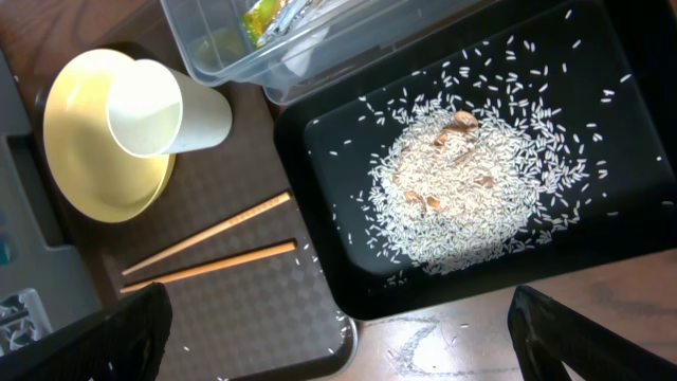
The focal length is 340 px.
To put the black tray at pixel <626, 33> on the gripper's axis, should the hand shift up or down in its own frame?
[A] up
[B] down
A

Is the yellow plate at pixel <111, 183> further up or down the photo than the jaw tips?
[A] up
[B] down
A

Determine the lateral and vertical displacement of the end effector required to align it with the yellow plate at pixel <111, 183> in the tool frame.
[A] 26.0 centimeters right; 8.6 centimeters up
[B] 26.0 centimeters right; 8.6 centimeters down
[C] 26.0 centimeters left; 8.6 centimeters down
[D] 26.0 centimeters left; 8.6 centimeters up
C

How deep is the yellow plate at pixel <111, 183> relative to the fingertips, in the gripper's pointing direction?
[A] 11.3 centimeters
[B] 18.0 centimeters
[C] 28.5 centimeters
C

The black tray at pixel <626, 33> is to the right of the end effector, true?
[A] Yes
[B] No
A

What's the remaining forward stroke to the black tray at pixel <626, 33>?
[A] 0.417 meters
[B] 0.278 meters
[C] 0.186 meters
C

